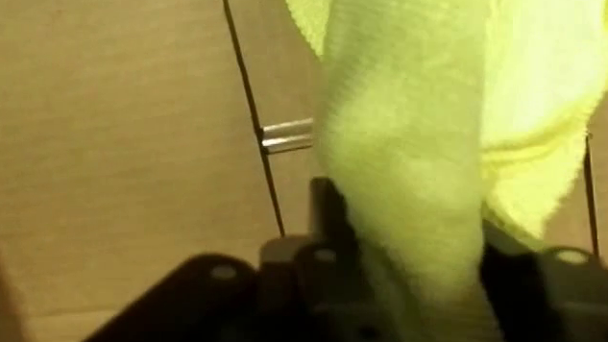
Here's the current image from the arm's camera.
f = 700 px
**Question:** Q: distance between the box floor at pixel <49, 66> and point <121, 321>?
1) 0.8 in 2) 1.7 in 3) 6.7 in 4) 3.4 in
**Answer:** 3)

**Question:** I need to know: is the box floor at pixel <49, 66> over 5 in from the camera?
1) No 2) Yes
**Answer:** 2)

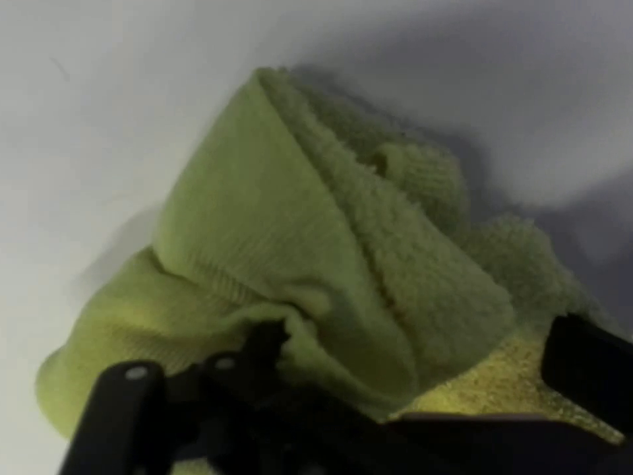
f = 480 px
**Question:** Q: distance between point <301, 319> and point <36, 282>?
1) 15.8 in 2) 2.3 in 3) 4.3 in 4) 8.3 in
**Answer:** 3)

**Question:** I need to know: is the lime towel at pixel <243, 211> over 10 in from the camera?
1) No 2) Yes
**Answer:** 1)

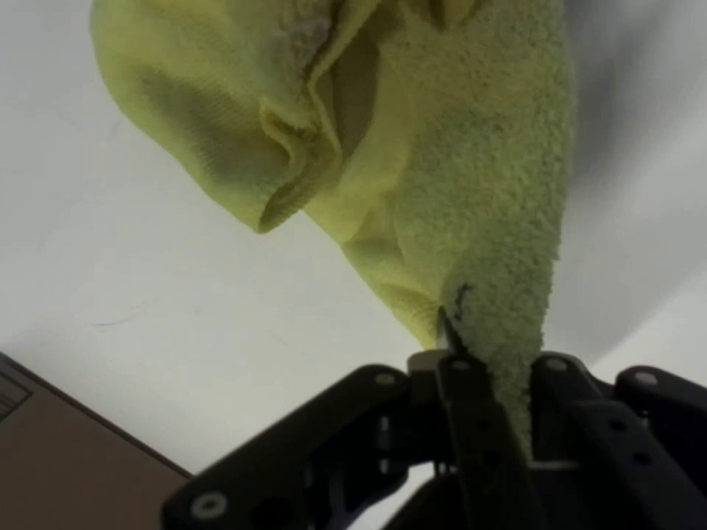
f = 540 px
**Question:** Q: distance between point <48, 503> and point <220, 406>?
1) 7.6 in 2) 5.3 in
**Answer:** 2)

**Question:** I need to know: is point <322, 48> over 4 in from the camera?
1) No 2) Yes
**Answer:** 2)

